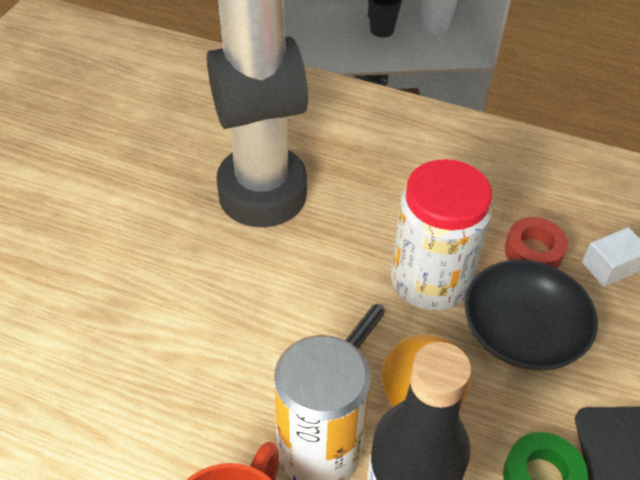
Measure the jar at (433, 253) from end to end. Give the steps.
Real size ≈ 13.5 cm
Endpoints: (419, 306), (458, 161)
Size in pixels = √((458 - 419)² + (306 - 161)²) = 150 px
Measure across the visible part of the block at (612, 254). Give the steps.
Real size ≈ 4.1 cm
Endpoints: (605, 237), (623, 277)
Size in pixels = √((623 - 605)² + (277 - 237)²) = 44 px
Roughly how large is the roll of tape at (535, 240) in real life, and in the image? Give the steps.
Real size ≈ 5.5 cm
Endpoints: (508, 235), (567, 246)
Size in pixels = √((567 - 508)² + (246 - 235)²) = 60 px
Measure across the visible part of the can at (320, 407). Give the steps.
Real size ≈ 6.2 cm
Endpoints: (275, 407), (366, 407)
Size in pixels = 366 - 275 = 91 px
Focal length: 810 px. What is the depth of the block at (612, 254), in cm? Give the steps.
Depth = focal length · real size / size in pixels = 810 · 4.1 / 44 = 75.5 cm
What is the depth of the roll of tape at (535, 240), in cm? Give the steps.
Depth = focal length · real size / size in pixels = 810 · 5.5 / 60 = 74.2 cm
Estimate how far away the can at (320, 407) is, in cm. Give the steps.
Depth = focal length · real size / size in pixels = 810 · 6.2 / 91 = 55.2 cm
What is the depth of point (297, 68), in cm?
67.5
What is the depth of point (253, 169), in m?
0.749
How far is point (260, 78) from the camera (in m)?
0.668
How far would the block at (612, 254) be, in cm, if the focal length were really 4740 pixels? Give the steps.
Depth = focal length · real size / size in pixels = 4740 · 4.1 / 44 = 441.7 cm
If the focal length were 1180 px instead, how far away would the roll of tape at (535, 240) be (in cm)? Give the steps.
Depth = focal length · real size / size in pixels = 1180 · 5.5 / 60 = 108.2 cm
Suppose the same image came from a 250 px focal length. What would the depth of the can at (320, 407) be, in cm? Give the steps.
Depth = focal length · real size / size in pixels = 250 · 6.2 / 91 = 17.0 cm
